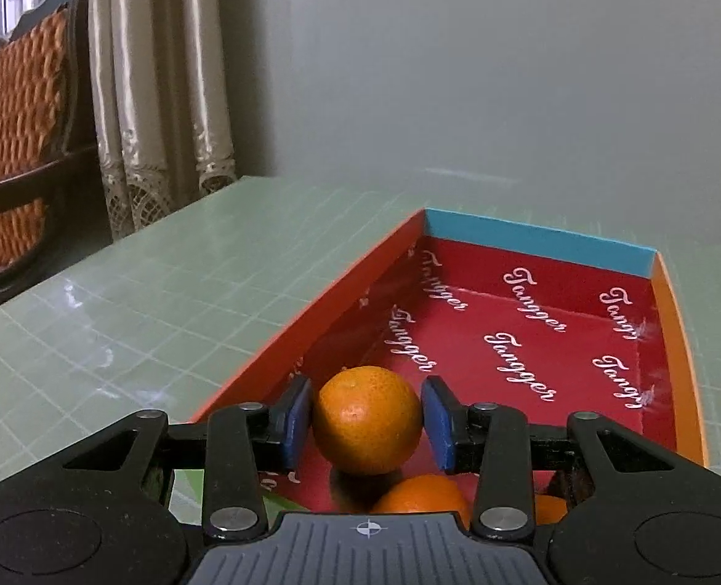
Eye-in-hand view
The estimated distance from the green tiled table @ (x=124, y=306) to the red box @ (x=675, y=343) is 35.9 cm.
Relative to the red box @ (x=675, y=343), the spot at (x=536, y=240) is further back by 10.9 cm.
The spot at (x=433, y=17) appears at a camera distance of 47.8 cm.
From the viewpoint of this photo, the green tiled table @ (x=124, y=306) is 32.1 cm away.
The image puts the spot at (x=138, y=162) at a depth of 58.2 cm.
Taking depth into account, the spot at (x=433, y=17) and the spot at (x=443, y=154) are 17.5 cm apart.
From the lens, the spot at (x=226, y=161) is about 64.6 cm away.
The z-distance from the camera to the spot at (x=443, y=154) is 55.1 cm.
